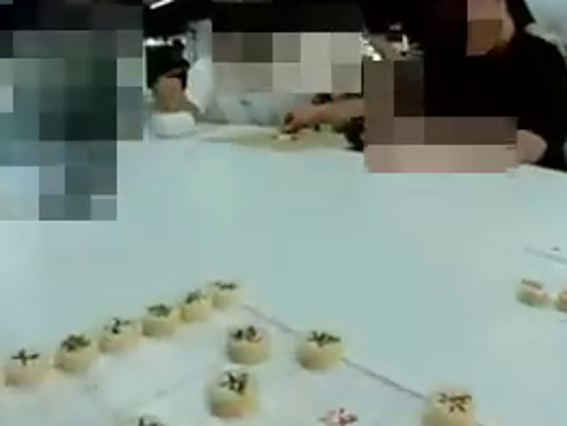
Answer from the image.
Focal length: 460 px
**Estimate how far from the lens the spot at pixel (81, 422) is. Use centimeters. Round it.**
19 cm

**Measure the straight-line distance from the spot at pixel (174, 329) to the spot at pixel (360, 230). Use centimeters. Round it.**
26 cm

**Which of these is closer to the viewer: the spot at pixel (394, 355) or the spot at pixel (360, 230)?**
The spot at pixel (394, 355)

